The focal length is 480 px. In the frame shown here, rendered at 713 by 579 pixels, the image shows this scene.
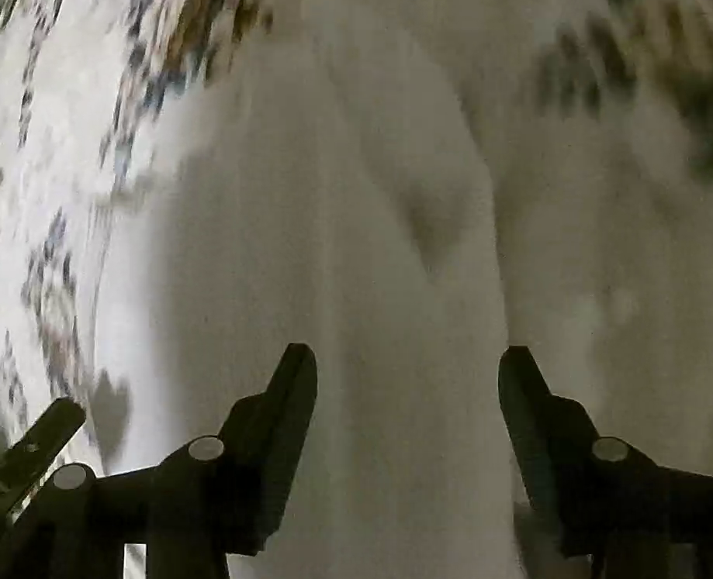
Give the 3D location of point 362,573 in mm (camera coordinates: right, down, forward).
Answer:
(0, 150, 218)

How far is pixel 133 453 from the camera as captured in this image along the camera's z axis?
0.312 meters

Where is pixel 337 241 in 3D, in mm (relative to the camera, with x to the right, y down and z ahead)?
(-8, -21, 206)

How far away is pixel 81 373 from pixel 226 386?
194 mm

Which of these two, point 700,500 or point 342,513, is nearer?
point 700,500

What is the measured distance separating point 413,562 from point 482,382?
101mm

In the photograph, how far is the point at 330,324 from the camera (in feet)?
0.698

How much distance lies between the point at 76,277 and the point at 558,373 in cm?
35.5

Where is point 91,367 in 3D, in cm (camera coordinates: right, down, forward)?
(-21.4, 6.7, 33.9)

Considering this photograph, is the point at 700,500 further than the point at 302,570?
No

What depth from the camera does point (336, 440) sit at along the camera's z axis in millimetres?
217

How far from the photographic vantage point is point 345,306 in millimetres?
207

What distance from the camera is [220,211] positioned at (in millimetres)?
244

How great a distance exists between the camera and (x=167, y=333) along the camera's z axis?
0.270 metres

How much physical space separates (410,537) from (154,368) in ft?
0.602

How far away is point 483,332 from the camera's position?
6.98 inches

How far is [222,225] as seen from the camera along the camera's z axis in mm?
244

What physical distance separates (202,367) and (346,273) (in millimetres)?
111

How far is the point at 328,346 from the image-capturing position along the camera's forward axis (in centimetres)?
21.4

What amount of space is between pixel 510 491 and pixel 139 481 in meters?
0.150
